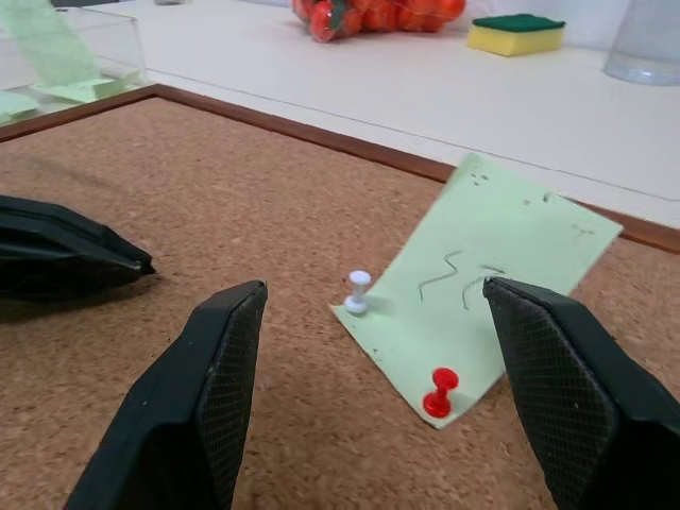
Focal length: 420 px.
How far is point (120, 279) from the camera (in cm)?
13.5
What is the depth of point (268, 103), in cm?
33.6
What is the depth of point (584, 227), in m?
0.11
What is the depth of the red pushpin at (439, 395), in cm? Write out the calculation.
True size ≈ 1.4 cm
Edge pixels: (433, 417), (447, 368)
Apparent size = √((447 - 433)² + (417 - 368)²) = 51 px
Distance = focal length × true size / apparent size = 420 × 1.4 / 51 = 11.5 cm
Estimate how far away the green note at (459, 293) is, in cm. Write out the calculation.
True size ≈ 7.2 cm
Edge pixels: (387, 376), (551, 191)
Apparent size = √((551 - 387)² + (376 - 191)²) = 247 px
Distance = focal length × true size / apparent size = 420 × 7.2 / 247 = 12.2 cm
